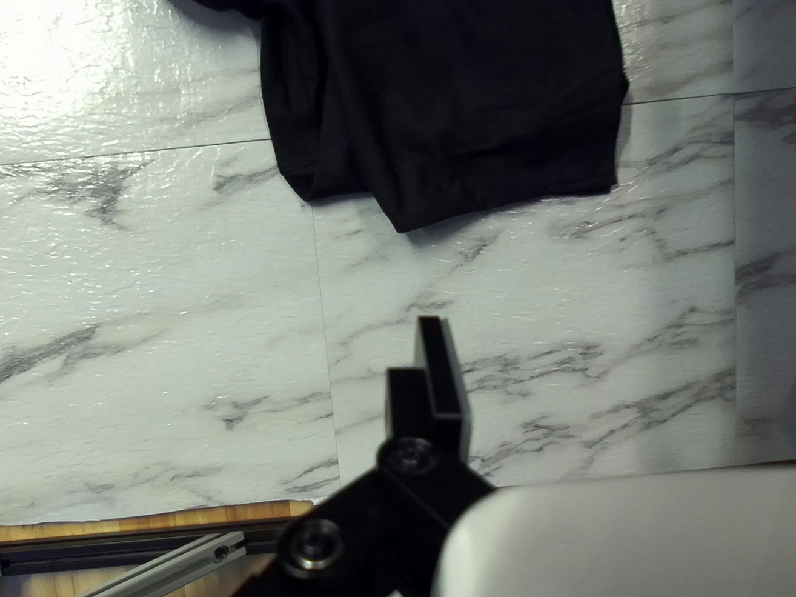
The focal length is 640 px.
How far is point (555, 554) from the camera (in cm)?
7.1
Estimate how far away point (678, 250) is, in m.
0.47
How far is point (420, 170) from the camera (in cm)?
45.2
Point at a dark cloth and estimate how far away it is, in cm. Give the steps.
Pixel: (444, 99)
Edges: (266, 116), (619, 116)
Apparent size = 619 − 266 = 353 px
Real size ≈ 24.7 cm
Depth = focal length × real size ÷ apparent size = 640 × 24.7 ÷ 353 = 44.8 cm
